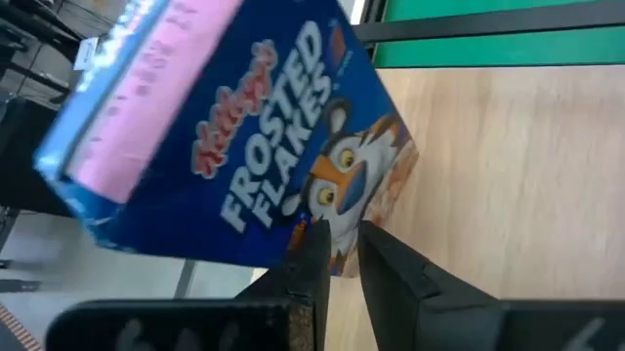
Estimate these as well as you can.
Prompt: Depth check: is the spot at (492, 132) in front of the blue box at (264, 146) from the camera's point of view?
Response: nope

